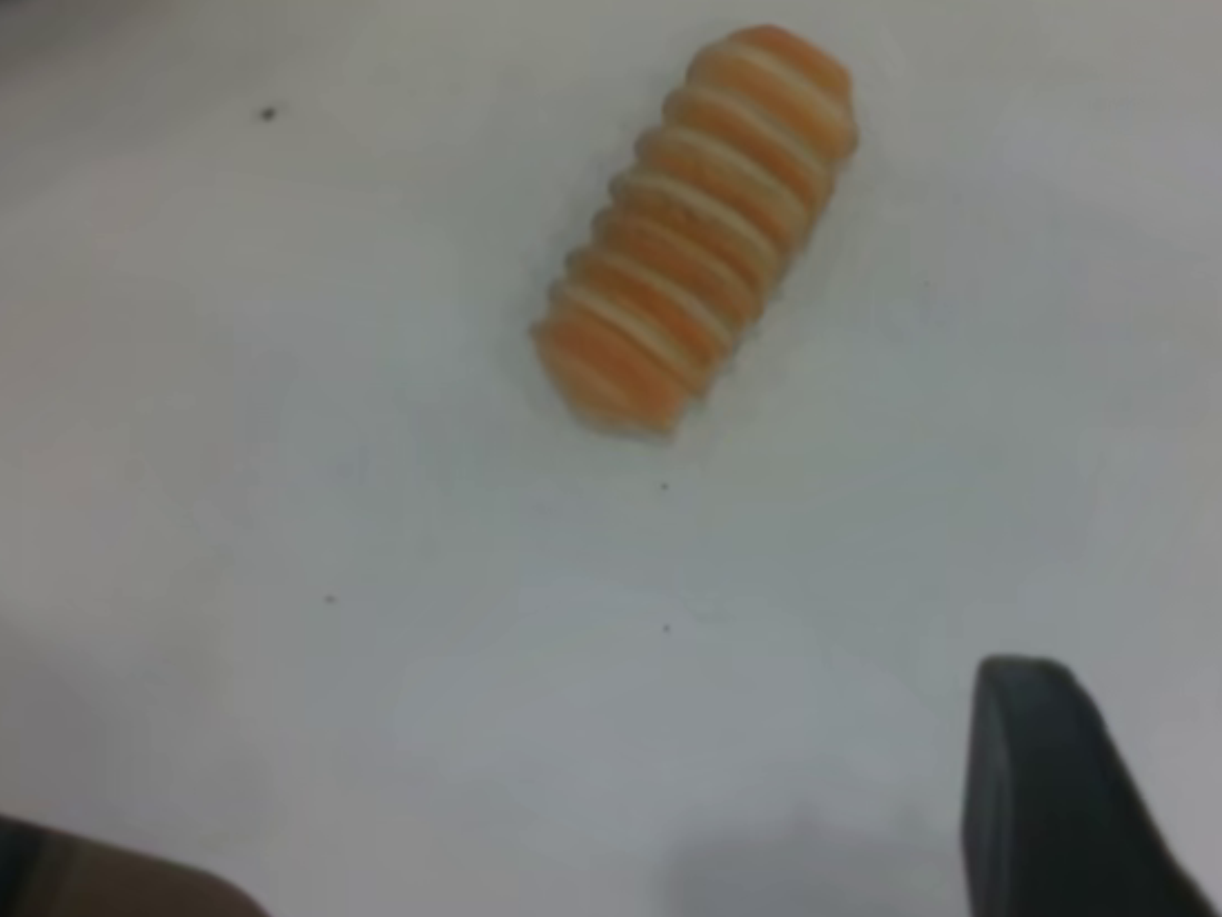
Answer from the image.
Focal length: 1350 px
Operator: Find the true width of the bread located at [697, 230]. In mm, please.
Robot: roughly 62 mm
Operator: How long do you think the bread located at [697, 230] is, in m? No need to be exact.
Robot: roughly 0.14 m
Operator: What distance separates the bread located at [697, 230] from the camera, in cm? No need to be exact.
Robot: roughly 42 cm
